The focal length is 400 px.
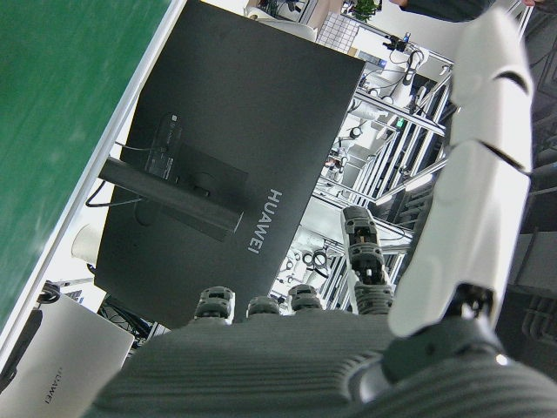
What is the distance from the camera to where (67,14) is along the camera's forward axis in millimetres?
169

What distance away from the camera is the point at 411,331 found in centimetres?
7.6

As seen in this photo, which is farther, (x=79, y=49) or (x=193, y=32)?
(x=193, y=32)

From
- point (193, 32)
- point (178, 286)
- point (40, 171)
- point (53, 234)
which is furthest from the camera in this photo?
point (178, 286)

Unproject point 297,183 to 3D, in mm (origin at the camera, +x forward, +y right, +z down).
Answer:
(590, 26, -42)

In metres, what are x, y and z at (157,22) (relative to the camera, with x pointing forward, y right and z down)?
(0.246, -0.075, -0.116)

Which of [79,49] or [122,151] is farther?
[122,151]

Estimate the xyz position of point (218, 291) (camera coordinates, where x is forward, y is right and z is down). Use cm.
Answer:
(18.2, -2.7, 3.6)

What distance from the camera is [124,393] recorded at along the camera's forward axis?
8.2 centimetres

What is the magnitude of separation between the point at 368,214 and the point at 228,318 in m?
0.09

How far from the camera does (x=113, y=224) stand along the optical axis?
685 mm

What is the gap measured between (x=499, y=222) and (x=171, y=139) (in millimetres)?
602

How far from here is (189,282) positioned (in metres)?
0.67

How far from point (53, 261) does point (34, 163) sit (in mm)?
85

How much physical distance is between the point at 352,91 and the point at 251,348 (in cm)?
51.3

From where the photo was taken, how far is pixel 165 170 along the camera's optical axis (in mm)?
639

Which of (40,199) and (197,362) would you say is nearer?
(197,362)

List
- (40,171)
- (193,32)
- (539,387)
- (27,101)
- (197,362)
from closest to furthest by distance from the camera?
1. (539,387)
2. (197,362)
3. (27,101)
4. (40,171)
5. (193,32)

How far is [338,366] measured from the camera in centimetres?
8.2

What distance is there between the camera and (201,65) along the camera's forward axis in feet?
1.95

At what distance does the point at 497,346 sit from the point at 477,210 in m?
0.02

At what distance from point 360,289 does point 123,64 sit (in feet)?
0.59

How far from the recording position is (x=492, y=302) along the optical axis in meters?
0.07
